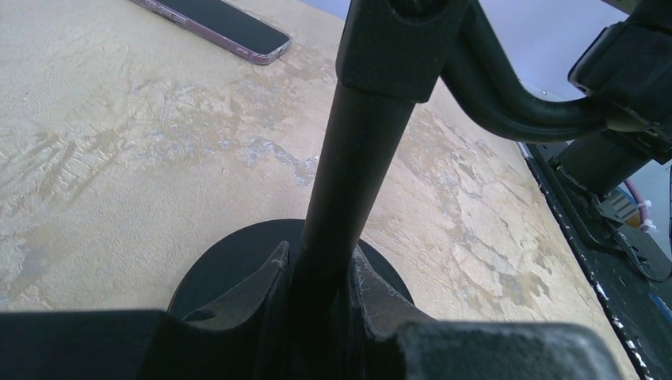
**Estimate how far from the lens the surface at (503, 181) is. Answer in a sentence.**
The estimated depth of the surface at (503, 181) from the camera is 0.339m.

**Camera-to-surface at (557, 200) range? Answer in a sentence.**
The surface at (557, 200) has a depth from the camera of 0.349m.

**What is the distance between the camera and the surface at (592, 303)? Answer in a sentence.**
The surface at (592, 303) has a depth from the camera of 0.260m.

**Tell me if the surface at (253, 106) is nearer to the camera than 0.15m. True or false?**
False

**What is the true 3D distance from the surface at (331, 42) to the surface at (557, 200)? Answer in a sentence.**
The surface at (331, 42) and the surface at (557, 200) are 0.313m apart.

**Could you estimate how far the surface at (331, 42) is from the camera? Answer in a sentence.**
The camera's distance to the surface at (331, 42) comes out to 0.419m.

**The surface at (633, 144) — depth? Answer in a sentence.**
The depth of the surface at (633, 144) is 0.322m.

